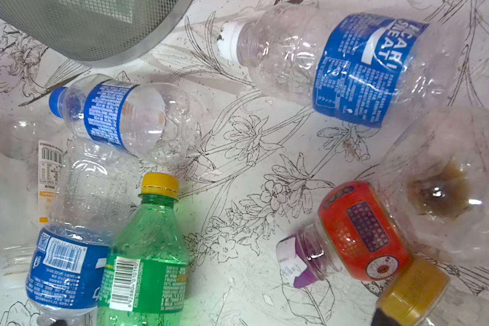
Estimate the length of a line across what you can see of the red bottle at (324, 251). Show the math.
Actual size: about 7.4 cm
Endpoints: (281, 273), (390, 218)
Size in pixels = sqrt((390 - 281)^2 + (273 - 218)^2) = 122 px
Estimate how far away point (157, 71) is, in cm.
31.5
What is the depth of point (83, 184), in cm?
24.8
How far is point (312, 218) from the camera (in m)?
0.23
